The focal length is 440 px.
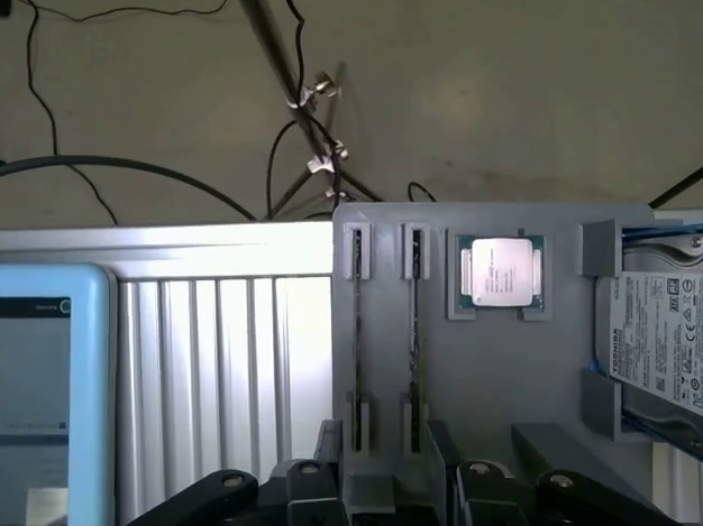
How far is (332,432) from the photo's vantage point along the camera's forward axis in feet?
0.42

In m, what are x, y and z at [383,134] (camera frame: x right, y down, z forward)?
(0.082, -0.330, 1.132)

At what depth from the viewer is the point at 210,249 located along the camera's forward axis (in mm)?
299

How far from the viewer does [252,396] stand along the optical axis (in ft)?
0.97

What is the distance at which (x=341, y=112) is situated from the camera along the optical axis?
3.717ft

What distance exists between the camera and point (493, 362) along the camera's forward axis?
11.18 inches

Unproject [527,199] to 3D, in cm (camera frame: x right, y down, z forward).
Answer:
(44.8, -16.3, 112.7)

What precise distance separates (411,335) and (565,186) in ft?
3.33

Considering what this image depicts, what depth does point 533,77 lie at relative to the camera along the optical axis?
1135mm

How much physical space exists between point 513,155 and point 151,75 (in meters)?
0.96

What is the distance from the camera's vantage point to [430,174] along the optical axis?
3.706 feet

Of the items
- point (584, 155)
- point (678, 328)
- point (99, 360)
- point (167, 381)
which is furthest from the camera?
point (584, 155)

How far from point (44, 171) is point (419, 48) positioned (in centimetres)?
103.1

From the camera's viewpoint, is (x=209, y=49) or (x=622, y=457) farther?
(x=209, y=49)

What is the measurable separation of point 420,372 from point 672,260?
5.91 inches

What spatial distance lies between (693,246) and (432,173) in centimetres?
96.0

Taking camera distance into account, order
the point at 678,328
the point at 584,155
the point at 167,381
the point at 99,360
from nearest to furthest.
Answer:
the point at 678,328
the point at 99,360
the point at 167,381
the point at 584,155

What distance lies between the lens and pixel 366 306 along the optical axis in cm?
28.7

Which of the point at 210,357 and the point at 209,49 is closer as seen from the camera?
the point at 210,357

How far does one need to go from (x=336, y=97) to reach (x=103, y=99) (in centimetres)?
60.8

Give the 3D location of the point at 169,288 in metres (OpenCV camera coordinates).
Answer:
(-0.124, 0.018, 0.299)

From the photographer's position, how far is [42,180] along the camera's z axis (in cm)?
114.8

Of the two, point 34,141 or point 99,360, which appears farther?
point 34,141
